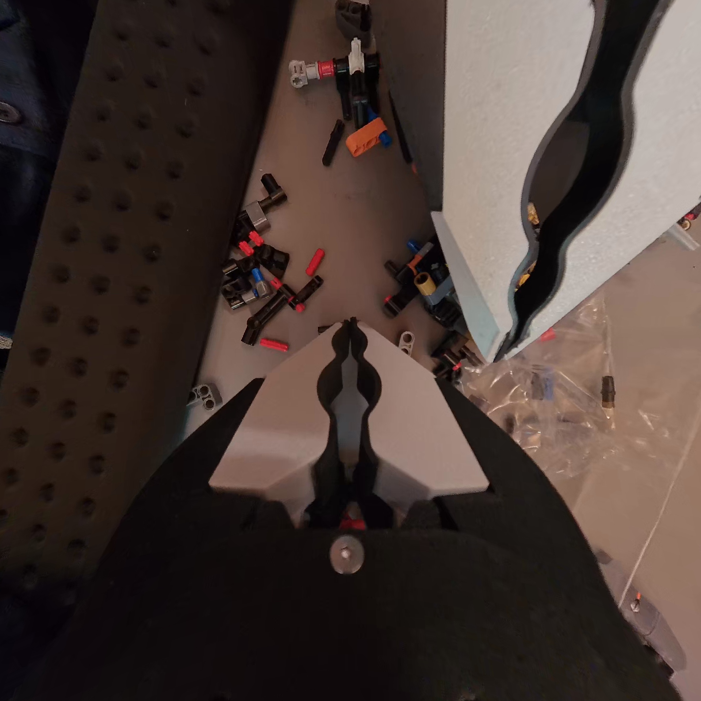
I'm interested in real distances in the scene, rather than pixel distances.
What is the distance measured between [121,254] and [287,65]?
0.142 m

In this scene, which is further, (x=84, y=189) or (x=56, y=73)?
(x=56, y=73)

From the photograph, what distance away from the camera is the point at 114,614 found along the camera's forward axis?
45mm

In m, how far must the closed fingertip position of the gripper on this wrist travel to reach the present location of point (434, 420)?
0.083

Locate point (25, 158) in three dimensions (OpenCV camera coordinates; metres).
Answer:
(-0.184, -0.108, 0.166)

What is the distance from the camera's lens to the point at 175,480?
0.064 metres

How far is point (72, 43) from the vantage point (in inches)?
7.42

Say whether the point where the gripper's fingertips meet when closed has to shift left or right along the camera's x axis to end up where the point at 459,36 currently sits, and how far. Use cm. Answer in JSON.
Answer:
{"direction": "right", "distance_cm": 2.0}

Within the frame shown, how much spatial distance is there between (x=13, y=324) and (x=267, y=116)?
11.57 inches

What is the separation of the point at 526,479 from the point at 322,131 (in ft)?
0.632

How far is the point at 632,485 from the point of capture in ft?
0.514

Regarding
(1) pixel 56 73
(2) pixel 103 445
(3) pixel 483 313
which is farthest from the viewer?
(1) pixel 56 73

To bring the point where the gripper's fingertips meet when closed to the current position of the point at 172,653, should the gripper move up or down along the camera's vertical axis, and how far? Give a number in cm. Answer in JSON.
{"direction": "down", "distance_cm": 5.5}

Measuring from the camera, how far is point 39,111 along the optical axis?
0.554ft

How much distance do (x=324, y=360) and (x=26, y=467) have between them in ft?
0.569

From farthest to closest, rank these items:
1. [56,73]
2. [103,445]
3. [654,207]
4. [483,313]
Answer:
[56,73] > [103,445] > [483,313] > [654,207]

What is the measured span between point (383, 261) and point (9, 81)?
0.753 feet

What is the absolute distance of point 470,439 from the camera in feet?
0.245

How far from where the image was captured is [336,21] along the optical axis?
0.539 ft

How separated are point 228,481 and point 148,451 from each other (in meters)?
0.118

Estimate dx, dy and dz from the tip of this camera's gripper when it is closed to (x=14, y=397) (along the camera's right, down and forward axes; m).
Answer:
(-0.175, 0.039, 0.000)

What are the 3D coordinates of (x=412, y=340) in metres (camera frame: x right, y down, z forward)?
(0.033, -0.005, 0.157)

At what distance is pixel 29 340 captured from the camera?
6.02 inches

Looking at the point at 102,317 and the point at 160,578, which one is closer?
the point at 160,578

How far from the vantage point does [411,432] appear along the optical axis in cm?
7.6

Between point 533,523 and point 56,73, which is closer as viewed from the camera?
point 533,523

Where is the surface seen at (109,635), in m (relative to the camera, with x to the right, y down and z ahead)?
(-0.033, 0.040, 0.041)
